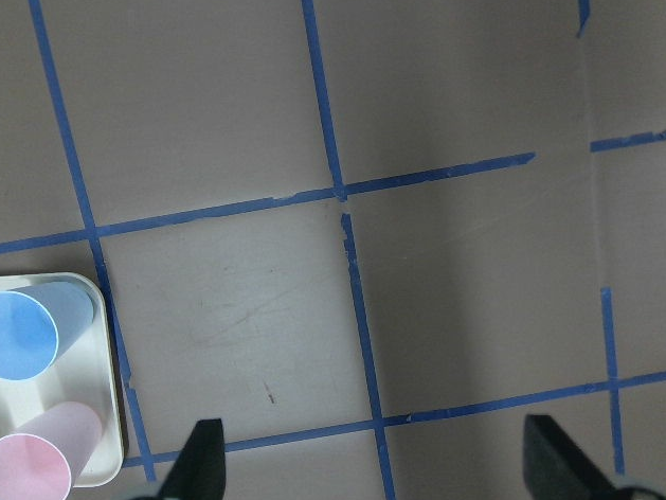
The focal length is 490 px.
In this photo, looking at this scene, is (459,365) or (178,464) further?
(459,365)

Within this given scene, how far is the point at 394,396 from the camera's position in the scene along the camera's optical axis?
49.4 cm

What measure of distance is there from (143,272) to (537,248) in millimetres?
380

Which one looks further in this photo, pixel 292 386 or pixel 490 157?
pixel 292 386

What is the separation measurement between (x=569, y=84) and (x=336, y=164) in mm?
225

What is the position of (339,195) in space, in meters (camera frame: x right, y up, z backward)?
(0.006, 0.051, -0.463)

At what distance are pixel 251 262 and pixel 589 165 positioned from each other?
332 mm

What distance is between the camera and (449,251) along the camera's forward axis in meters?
0.472

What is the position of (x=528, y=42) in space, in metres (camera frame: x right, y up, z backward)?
(0.177, 0.187, -0.443)

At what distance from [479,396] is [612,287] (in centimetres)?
16.8

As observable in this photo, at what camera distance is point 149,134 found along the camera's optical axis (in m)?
0.454

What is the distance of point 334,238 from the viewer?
0.469 meters

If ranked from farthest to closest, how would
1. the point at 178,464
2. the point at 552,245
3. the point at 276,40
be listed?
the point at 552,245 → the point at 276,40 → the point at 178,464

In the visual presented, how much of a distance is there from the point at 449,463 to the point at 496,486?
0.056m

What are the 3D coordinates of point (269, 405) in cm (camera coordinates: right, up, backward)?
(-6.4, -15.7, -49.5)

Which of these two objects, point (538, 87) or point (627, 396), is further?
point (627, 396)

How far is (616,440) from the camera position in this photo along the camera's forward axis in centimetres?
50.2

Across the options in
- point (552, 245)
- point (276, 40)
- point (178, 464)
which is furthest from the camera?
point (552, 245)

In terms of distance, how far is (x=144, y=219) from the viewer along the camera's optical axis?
1.529 feet

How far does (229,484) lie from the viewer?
0.508 meters

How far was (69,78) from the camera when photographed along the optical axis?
44.6 centimetres

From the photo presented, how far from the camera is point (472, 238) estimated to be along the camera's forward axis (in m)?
0.470

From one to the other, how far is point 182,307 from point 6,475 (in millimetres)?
205
